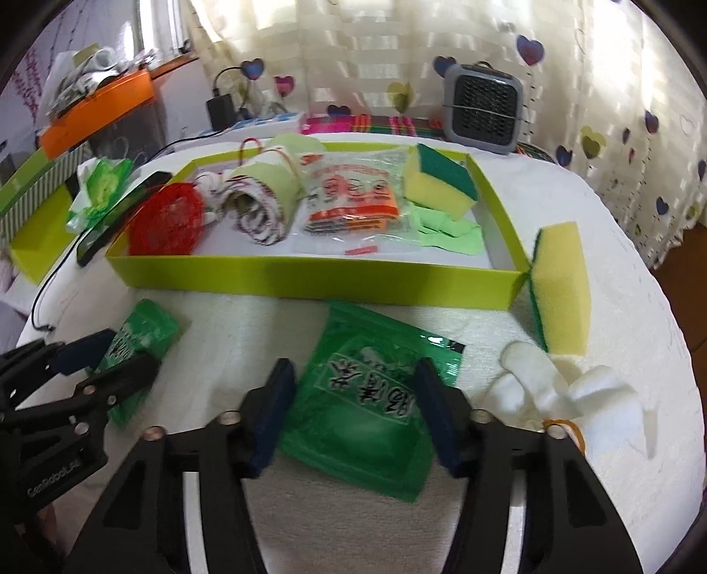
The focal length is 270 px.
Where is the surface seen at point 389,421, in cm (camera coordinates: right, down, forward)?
(1.6, 5.2, 10.5)

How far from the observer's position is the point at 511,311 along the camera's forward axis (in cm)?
14.1

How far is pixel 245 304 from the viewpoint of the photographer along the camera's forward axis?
153 mm

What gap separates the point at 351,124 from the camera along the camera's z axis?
15.92 inches

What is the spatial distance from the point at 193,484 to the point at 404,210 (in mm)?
201

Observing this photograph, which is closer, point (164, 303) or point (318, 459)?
point (318, 459)

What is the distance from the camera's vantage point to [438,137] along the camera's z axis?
14.34 inches

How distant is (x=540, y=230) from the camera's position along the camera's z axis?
0.122 m

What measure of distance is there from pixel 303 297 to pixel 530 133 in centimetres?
58.0

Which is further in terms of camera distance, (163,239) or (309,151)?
(309,151)

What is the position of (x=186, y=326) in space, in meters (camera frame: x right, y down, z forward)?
(-0.100, 0.018, 0.143)

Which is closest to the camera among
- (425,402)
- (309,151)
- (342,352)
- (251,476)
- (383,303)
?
(251,476)

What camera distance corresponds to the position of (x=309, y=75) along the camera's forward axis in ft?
1.214

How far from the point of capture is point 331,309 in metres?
0.143

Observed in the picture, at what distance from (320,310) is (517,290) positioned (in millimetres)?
108

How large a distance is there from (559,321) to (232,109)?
55.0 centimetres

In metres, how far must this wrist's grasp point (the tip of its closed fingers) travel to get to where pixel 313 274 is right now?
0.052

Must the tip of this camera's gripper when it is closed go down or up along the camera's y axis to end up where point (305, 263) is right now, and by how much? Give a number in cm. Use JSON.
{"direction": "up", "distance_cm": 5.2}

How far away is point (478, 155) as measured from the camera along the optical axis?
0.301m

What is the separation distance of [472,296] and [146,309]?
196 millimetres

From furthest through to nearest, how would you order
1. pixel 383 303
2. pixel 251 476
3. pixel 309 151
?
1. pixel 309 151
2. pixel 383 303
3. pixel 251 476

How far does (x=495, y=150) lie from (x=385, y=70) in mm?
245

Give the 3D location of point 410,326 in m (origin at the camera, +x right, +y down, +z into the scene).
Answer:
(0.030, 0.015, 0.135)

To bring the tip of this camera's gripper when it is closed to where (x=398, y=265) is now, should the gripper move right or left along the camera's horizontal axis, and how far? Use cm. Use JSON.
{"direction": "right", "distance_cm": 2.0}

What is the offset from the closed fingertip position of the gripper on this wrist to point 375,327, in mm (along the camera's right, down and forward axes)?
(11, -21, 2)

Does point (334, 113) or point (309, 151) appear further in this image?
point (334, 113)

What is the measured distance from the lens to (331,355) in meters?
0.123
